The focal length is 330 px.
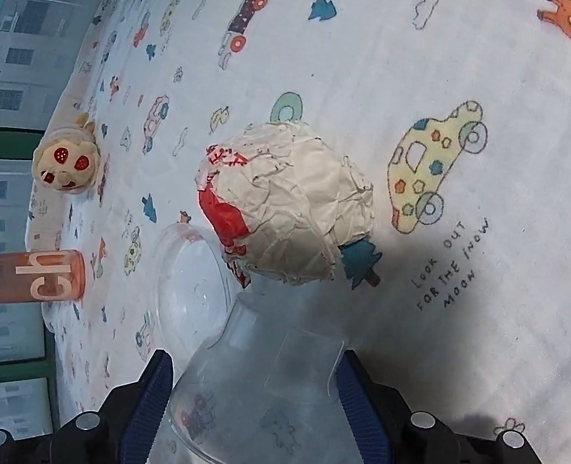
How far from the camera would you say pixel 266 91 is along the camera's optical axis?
158 mm

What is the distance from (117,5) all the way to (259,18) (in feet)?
1.283

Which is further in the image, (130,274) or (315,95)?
(130,274)

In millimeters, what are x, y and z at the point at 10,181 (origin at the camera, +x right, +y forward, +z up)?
(-499, 456, 114)

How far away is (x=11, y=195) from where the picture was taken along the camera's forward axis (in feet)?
1.542

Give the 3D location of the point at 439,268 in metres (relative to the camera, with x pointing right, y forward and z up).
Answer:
(0.050, 0.099, -0.011)

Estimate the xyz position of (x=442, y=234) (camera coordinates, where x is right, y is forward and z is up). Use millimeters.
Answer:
(50, 98, 0)

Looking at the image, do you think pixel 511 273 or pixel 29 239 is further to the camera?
pixel 29 239

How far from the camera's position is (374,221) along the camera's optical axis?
117 mm

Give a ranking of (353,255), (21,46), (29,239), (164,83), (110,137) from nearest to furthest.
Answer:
(353,255) < (164,83) < (110,137) < (21,46) < (29,239)

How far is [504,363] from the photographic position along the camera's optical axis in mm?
79

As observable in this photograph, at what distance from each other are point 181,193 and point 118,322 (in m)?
0.170

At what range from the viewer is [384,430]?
0.072 metres

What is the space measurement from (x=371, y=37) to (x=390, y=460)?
144 millimetres

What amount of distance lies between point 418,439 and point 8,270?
456mm

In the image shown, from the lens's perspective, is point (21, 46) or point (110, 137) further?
point (21, 46)

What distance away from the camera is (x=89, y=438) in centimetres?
5.7

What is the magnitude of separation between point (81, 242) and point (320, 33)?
413mm

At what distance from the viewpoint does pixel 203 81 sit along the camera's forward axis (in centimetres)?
19.9

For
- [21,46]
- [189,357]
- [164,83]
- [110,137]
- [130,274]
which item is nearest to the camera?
[189,357]

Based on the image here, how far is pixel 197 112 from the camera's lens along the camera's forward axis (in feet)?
0.664

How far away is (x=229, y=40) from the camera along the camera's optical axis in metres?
0.183

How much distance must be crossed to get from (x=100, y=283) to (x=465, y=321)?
0.358 m
